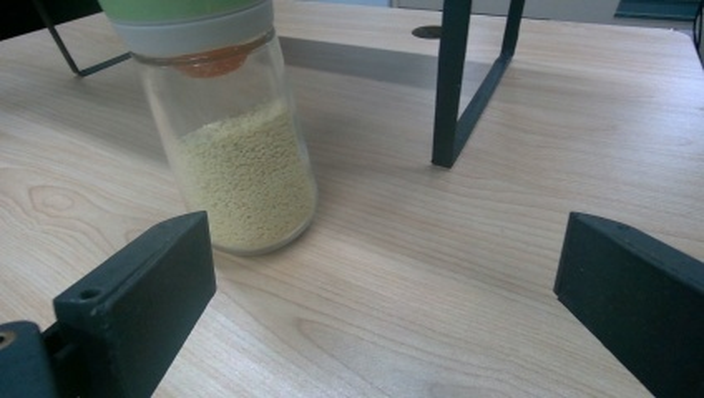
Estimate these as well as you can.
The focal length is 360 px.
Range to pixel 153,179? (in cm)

17.9

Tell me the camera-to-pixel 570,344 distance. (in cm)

10.5

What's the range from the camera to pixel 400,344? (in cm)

10.8

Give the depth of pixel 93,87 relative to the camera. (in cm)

27.8

